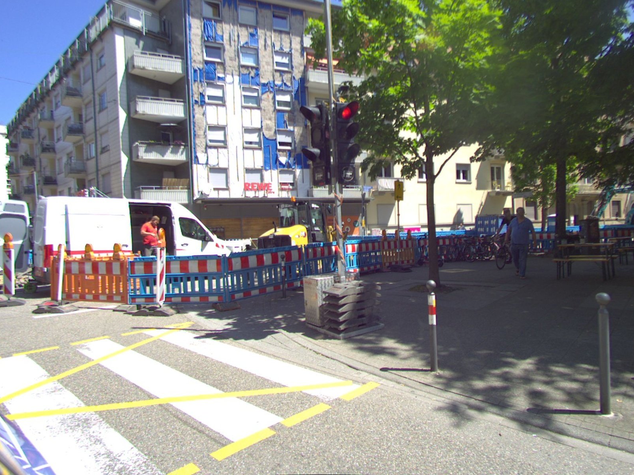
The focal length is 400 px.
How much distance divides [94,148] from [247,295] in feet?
84.2

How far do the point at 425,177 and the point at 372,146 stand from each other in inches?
145

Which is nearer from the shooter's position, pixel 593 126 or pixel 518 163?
pixel 593 126

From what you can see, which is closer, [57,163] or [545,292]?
[545,292]

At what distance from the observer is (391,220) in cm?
3110

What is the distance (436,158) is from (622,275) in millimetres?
5562

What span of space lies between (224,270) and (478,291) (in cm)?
521

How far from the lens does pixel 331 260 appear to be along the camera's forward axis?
33.0ft

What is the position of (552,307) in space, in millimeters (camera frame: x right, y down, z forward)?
(3840, 1114, 6403)

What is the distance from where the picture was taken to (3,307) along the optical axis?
8.90 meters

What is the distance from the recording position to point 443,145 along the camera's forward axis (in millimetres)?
8220

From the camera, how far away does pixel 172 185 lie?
83.4 ft

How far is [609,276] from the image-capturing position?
9235 mm

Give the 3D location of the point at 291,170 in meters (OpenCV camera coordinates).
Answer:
(-1.83, -4.66, 28.11)

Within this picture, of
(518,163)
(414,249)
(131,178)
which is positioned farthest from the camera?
(518,163)

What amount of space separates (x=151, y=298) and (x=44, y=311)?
2.21 metres

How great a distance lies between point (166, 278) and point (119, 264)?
1533 mm

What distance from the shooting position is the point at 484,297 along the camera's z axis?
7.54m

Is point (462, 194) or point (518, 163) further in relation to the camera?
point (462, 194)

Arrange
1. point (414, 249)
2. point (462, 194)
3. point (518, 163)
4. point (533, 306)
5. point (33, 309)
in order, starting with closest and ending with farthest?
point (533, 306), point (33, 309), point (414, 249), point (518, 163), point (462, 194)

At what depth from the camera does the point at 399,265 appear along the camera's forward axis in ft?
43.0

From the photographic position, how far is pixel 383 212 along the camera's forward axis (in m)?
30.9

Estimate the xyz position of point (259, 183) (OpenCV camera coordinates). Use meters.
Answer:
(-3.97, -3.66, 27.37)
